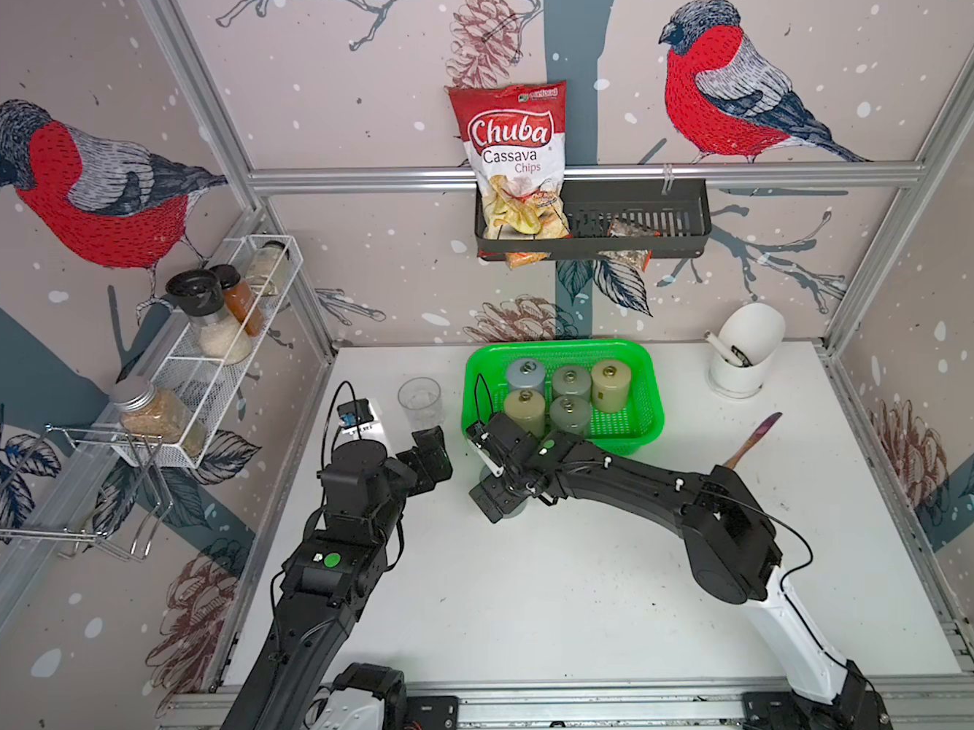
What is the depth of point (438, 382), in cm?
104.9
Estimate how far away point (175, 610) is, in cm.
78.8
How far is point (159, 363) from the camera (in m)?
0.709
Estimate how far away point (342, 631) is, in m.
0.502
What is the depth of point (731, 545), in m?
0.556
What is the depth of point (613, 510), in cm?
64.7
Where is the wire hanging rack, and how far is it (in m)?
(140, 437), 0.608 m
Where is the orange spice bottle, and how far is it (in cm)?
(238, 297), 76.3 cm
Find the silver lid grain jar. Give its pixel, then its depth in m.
(159, 416), 0.611 m
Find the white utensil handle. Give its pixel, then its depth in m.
(728, 354), 1.061 m
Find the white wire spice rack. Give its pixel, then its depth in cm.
(170, 416), 62.3 cm
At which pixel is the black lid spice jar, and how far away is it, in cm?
(199, 294), 68.9 cm
